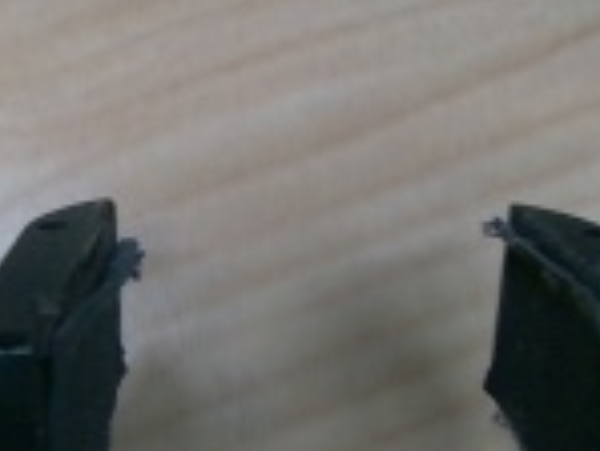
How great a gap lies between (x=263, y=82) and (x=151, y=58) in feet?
0.06

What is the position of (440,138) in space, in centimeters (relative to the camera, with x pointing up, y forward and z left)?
(1.3, 13.8, -2.1)

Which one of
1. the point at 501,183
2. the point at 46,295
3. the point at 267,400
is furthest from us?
the point at 501,183

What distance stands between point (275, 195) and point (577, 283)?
54 millimetres

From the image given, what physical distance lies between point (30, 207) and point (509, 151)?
7.3 centimetres

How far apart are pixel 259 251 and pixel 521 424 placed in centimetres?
4.2

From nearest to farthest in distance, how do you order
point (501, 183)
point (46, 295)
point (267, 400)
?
1. point (46, 295)
2. point (267, 400)
3. point (501, 183)

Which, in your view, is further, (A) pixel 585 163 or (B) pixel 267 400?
(A) pixel 585 163

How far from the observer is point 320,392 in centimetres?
11.5

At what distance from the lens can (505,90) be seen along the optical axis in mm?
144

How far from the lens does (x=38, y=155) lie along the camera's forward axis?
0.13m

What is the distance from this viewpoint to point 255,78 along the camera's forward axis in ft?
0.46

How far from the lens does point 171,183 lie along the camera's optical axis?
127 mm

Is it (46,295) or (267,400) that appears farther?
(267,400)

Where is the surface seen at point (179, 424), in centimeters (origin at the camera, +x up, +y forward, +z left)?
(-2.5, 11.1, 1.6)

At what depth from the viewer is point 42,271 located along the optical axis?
0.08 meters

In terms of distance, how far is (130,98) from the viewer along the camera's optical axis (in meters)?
0.13

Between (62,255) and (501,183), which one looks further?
(501,183)

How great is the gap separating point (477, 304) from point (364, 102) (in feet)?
0.12

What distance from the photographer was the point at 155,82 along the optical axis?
13.6 cm

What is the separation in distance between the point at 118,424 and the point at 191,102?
0.05m

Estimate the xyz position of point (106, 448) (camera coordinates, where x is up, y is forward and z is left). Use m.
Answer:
(-0.027, 0.102, 0.023)

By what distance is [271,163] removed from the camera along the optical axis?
132 millimetres
